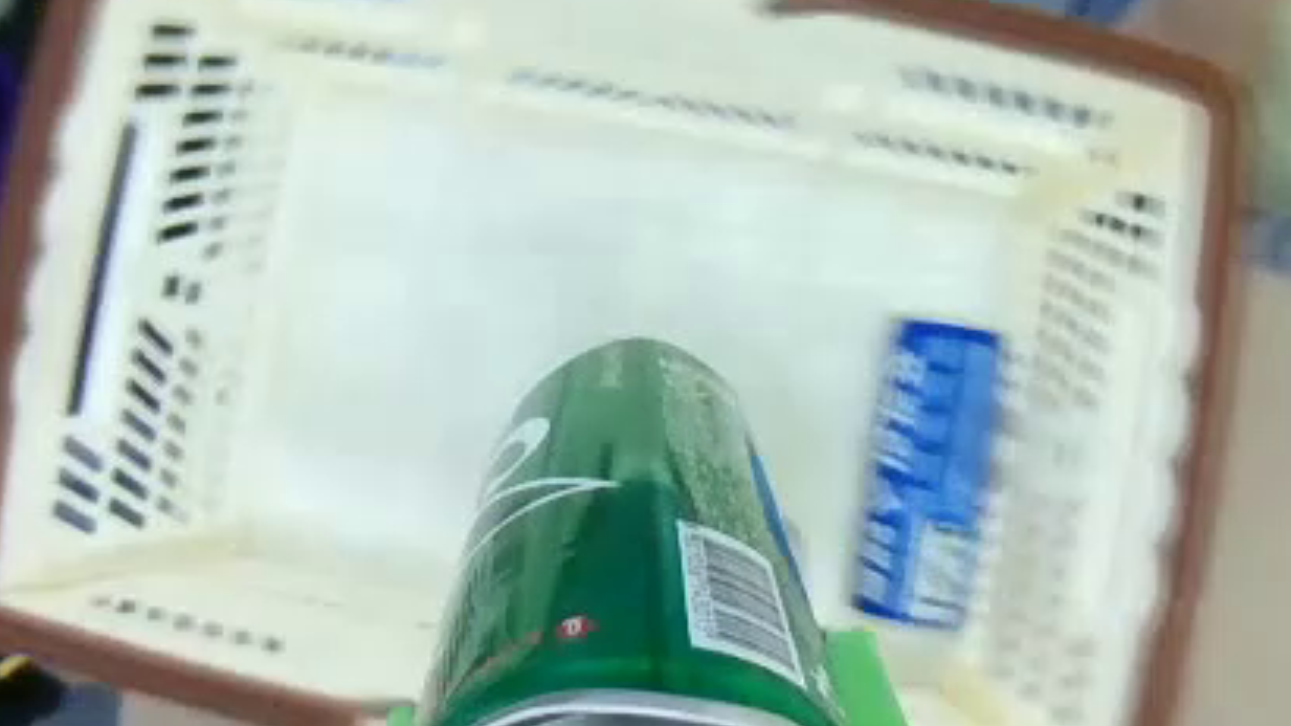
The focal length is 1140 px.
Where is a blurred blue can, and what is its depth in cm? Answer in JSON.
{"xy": [928, 476], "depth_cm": 46.8}
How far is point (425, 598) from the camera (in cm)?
50.9
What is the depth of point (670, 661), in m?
0.11
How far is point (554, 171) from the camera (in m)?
0.53
